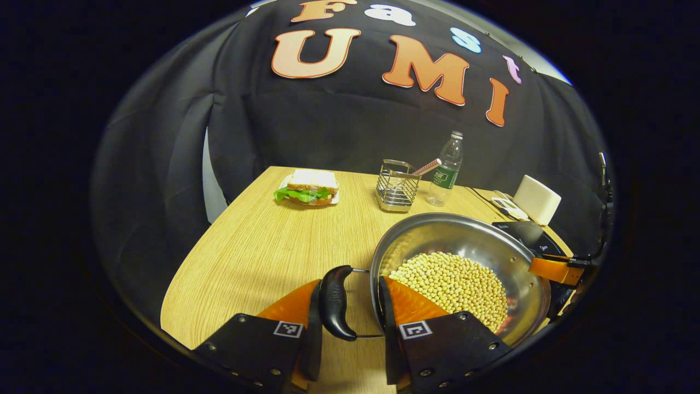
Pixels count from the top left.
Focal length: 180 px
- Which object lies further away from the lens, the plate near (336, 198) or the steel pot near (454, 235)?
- The plate.
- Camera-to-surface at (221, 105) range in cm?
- 41.5 centimeters.
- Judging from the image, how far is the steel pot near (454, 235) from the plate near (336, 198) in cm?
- 25.0 centimeters.
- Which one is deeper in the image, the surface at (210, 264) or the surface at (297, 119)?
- The surface at (297, 119).
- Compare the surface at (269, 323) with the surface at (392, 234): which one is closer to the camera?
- The surface at (269, 323).
